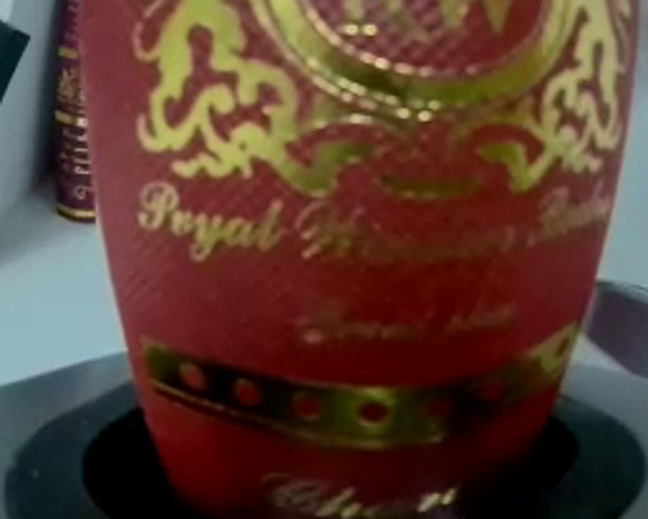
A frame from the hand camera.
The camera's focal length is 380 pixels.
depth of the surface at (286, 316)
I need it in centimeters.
roughly 5.0 centimeters

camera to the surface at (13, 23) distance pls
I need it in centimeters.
roughly 19.8 centimeters

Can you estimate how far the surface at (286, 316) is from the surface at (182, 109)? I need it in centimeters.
roughly 2.8 centimeters

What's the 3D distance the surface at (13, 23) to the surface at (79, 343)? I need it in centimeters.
roughly 24.6 centimeters

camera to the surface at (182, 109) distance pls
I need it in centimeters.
roughly 3.9 centimeters

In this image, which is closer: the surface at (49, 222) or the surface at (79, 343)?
the surface at (79, 343)

